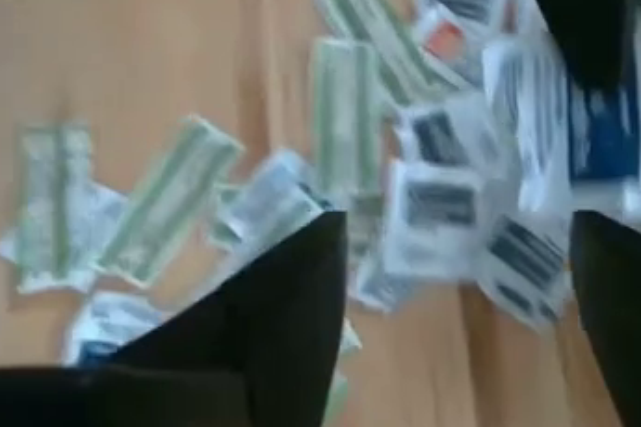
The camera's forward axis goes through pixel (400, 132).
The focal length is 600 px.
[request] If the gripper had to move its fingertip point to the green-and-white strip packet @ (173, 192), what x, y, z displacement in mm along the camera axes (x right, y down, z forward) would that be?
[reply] (-129, 13, 192)
